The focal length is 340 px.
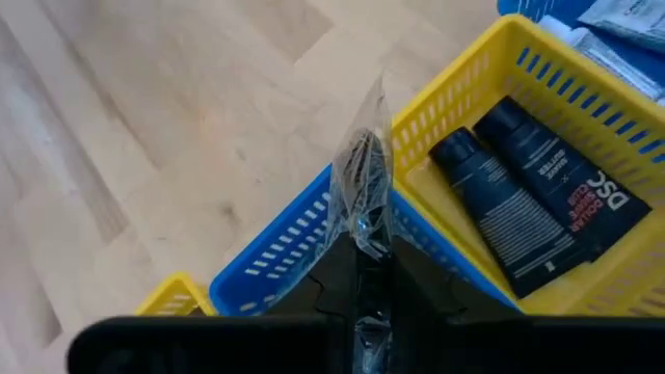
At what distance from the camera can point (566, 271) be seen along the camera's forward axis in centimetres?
19.3

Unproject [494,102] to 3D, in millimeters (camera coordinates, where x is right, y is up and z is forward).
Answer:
(106, 59, 227)

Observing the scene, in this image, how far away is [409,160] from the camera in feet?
0.734

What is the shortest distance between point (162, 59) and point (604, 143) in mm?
344

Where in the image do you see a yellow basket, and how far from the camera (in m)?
(458, 114), 0.222 m

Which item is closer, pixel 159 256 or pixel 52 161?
pixel 159 256

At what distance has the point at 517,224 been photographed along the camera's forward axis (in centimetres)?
19.8

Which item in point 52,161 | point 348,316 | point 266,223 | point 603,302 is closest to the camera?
point 348,316

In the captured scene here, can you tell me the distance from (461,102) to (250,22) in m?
0.193

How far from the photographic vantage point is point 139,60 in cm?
31.5

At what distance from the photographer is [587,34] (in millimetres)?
217

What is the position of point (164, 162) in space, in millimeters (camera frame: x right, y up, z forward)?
(-143, 23, 284)

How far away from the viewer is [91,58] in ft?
1.087

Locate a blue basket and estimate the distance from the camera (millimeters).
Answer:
(272, 256), 205 millimeters

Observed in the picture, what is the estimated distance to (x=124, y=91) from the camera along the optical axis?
1.022 ft

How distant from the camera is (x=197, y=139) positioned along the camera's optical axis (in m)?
0.280

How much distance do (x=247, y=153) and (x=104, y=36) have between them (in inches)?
8.35

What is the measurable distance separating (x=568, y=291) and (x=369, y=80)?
0.187 m

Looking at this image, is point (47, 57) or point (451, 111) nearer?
point (451, 111)
